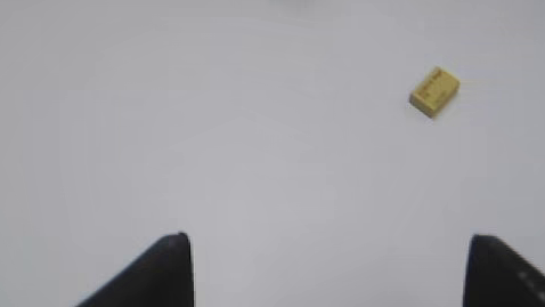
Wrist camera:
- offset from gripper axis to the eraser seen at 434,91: right: 74 millimeters / down: 36 millimeters
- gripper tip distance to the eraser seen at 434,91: 269 millimeters
